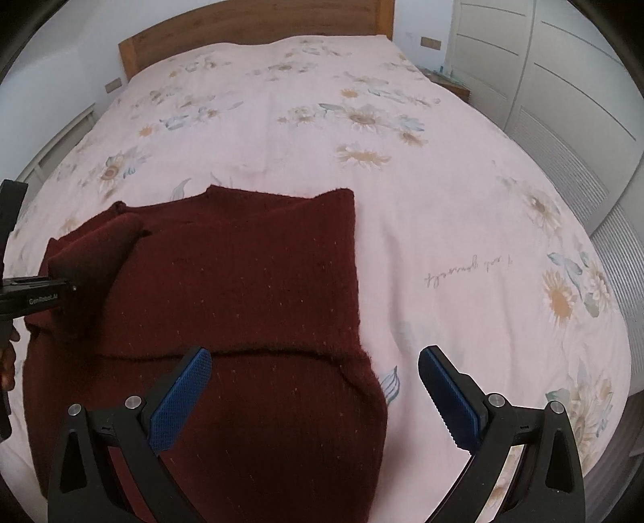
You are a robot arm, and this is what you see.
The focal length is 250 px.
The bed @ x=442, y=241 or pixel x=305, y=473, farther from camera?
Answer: My answer is the bed @ x=442, y=241.
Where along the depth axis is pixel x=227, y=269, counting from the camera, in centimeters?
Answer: The camera is 22.2cm from pixel x=227, y=269.
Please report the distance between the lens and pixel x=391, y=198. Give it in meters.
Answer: The depth is 0.281m.
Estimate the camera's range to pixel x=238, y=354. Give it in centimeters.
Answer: Maybe 18.5cm.
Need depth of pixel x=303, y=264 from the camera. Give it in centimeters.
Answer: 21.7cm or so.
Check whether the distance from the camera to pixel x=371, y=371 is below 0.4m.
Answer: Yes
